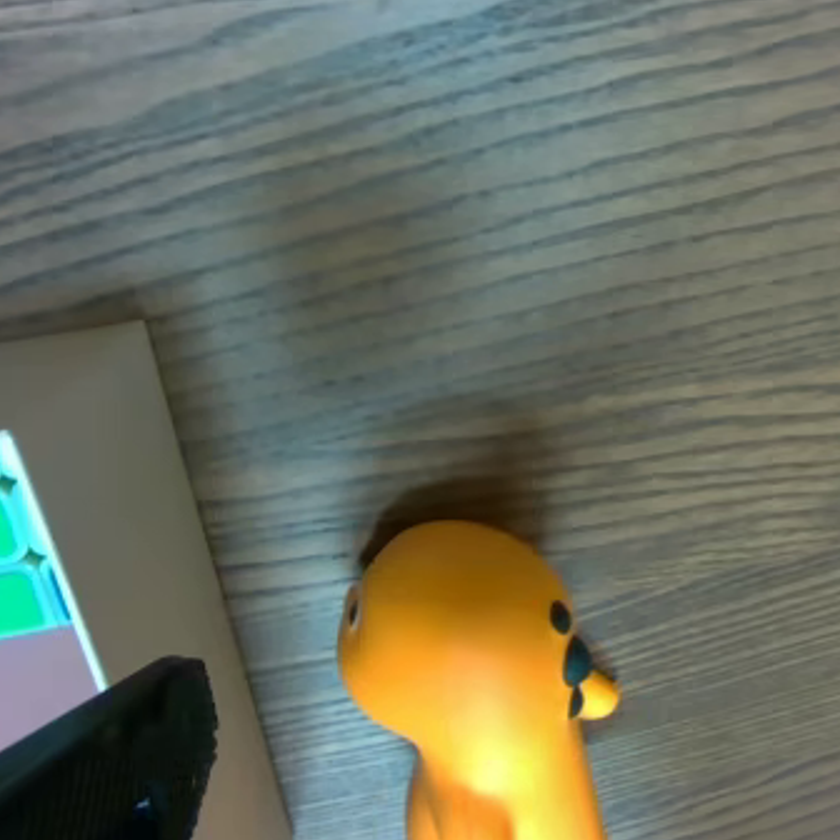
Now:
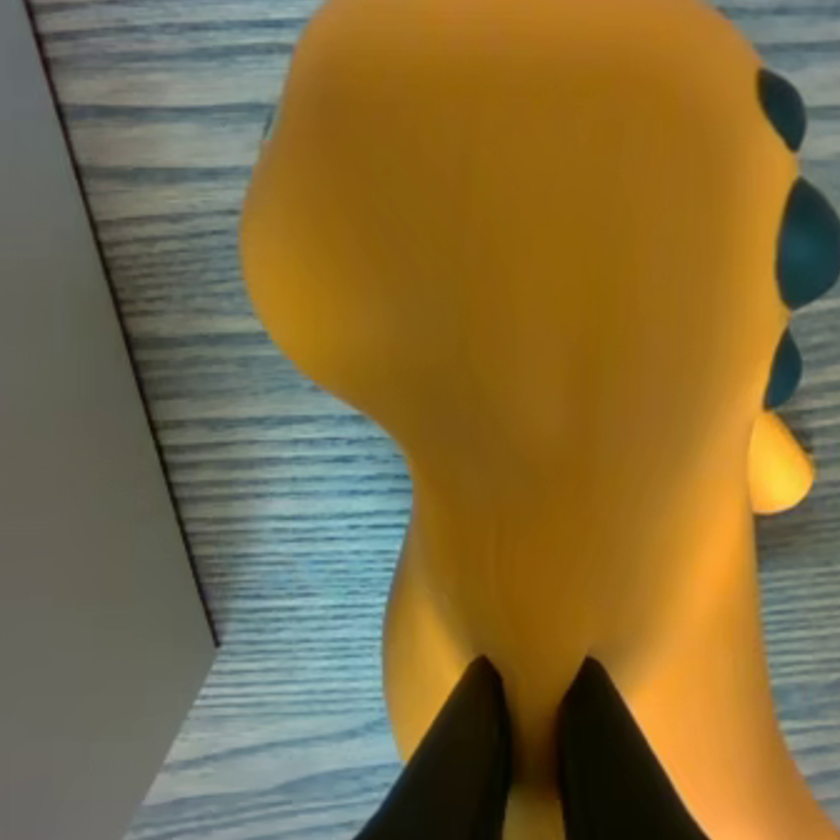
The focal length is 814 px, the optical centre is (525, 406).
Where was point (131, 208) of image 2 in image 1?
[251, 609]
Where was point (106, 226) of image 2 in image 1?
[236, 619]
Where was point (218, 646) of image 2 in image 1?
[294, 833]
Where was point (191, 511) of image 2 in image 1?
[278, 758]
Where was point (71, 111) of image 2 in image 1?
[221, 568]
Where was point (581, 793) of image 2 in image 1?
on the gripper
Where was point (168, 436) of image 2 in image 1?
[266, 719]
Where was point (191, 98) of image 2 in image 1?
[285, 555]
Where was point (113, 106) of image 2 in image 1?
[244, 563]
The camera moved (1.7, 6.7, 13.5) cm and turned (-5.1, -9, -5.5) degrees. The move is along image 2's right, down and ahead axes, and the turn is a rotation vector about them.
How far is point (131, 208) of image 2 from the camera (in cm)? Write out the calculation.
In image 1: (251, 609)
Lens distortion: small
Corrected for the turn = (251, 609) rotated by (5.1, 9, 5.5) degrees = (377, 507)
Parallax in y = 507 - 208 = 299 px
Pixels from centre = 507 - 406 = 101 px
Depth = (focal length * move down - pixels from centre * move ahead) / parallax = (814 * 6.7 - 101 * 13.5) / 299 = (5453.8 - 1363.5) / 299 = 4090.3 / 299 = 13.7 cm
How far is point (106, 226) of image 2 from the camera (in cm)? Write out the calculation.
In image 1: (236, 619)
Lens distortion: small
Corrected for the turn = (236, 619) rotated by (5.1, 9, 5.5) degrees = (363, 515)
Parallax in y = 515 - 226 = 289 px
Pixels from centre = 515 - 406 = 109 px
Depth = (focal length * move down - pixels from centre * move ahead) / parallax = (814 * 6.7 - 109 * 13.5) / 289 = (5453.8 - 1471.5) / 289 = 3982.3 / 289 = 13.8 cm
